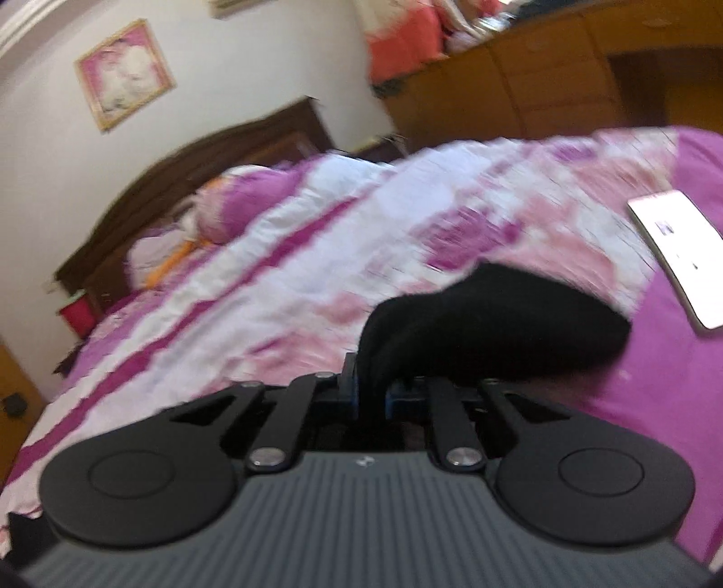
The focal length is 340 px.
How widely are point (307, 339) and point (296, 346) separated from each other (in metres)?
0.01

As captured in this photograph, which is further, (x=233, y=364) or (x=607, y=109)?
(x=607, y=109)

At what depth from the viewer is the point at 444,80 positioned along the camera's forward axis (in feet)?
5.10

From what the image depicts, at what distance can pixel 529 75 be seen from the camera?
1095 mm

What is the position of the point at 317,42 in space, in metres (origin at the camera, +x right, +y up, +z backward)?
(-0.350, 1.680, -1.926)

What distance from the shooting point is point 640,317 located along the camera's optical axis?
0.15m

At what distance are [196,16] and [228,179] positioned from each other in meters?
1.65

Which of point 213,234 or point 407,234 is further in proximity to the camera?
point 213,234

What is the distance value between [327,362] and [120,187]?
221.0 cm

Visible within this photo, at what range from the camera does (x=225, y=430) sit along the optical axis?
6.2 cm

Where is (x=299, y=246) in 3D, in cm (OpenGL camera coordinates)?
(-11.4, 5.6, -55.8)

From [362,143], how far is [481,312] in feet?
7.59

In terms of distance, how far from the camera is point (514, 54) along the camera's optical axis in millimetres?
1087

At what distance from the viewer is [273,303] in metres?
0.41

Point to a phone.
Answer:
(678, 253)

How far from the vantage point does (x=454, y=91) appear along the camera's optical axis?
155.2cm

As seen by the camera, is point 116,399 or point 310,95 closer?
point 116,399

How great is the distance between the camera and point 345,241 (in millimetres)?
463
